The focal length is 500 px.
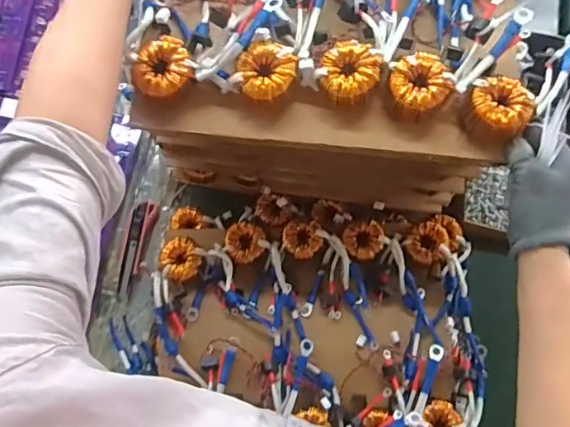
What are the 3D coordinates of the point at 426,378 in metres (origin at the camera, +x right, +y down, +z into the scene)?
(0.182, 0.213, 0.646)

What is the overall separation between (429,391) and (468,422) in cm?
5.9

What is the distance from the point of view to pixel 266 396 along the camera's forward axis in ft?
2.095

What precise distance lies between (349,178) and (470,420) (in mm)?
350

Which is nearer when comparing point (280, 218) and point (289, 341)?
point (289, 341)

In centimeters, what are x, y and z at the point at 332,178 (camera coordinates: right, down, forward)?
(6.8, -5.0, 71.0)

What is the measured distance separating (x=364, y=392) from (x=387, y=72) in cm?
40.6

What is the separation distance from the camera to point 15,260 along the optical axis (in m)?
0.302

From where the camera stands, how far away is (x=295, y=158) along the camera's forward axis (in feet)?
2.231

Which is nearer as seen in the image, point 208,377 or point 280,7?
point 280,7

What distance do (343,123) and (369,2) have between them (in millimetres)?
122

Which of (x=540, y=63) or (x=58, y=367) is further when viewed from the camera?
(x=540, y=63)

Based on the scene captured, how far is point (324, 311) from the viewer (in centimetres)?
69.2

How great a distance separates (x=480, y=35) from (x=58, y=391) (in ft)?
1.518

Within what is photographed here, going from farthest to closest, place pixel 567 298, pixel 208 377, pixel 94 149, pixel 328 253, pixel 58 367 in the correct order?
pixel 328 253 → pixel 208 377 → pixel 567 298 → pixel 94 149 → pixel 58 367

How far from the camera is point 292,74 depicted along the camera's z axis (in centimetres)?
47.4

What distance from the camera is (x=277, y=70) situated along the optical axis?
0.476 meters

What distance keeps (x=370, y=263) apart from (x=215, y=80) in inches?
14.26

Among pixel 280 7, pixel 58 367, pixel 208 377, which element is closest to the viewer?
pixel 58 367

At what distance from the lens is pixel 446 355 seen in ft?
2.203

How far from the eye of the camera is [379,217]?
73.9 cm

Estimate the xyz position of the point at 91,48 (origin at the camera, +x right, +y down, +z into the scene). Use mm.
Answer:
(-171, -147, 433)

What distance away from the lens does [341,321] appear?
69.1 centimetres
